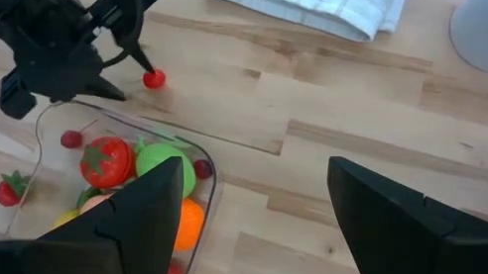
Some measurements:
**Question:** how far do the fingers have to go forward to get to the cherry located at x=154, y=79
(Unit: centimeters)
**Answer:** About 26.2 centimeters along the axis.

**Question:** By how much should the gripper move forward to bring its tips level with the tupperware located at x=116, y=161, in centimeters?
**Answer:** It's 18.9 centimeters.

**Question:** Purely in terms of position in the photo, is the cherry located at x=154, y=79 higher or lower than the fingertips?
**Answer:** In the photo, the cherry located at x=154, y=79 appears higher than the fingertips.

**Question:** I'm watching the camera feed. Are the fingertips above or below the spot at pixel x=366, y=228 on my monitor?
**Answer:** In the picture, the fingertips are above the spot at pixel x=366, y=228.

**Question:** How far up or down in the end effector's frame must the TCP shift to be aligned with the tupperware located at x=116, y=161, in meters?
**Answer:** You'd move 0.101 meters down.

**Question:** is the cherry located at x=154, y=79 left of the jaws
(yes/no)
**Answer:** Yes

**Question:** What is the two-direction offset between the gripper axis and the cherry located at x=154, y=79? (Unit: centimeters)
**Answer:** You'd move 10.1 centimeters left and 3.5 centimeters down.

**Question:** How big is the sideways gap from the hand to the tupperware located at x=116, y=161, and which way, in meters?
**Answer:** Close to 0.127 meters left.

